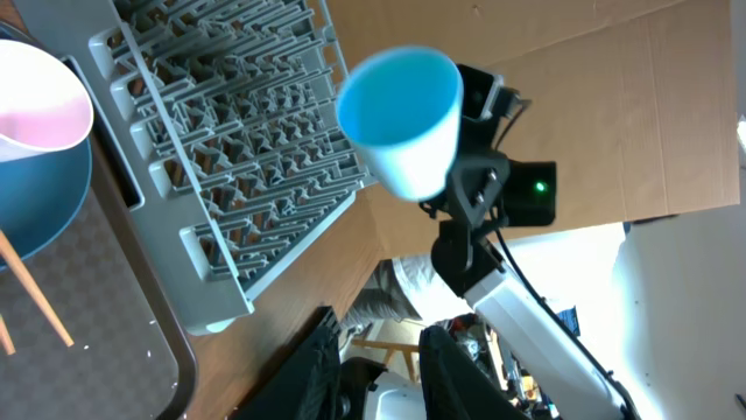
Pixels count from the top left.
> camera-relative depth of the blue plate at (x=44, y=181) versus the light blue cup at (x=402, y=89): closer or farther?
A. closer
B. farther
B
> The light blue cup is where the blue plate at (x=44, y=181) has to end up. Which way does it move, left or right?
A. left
B. right
B
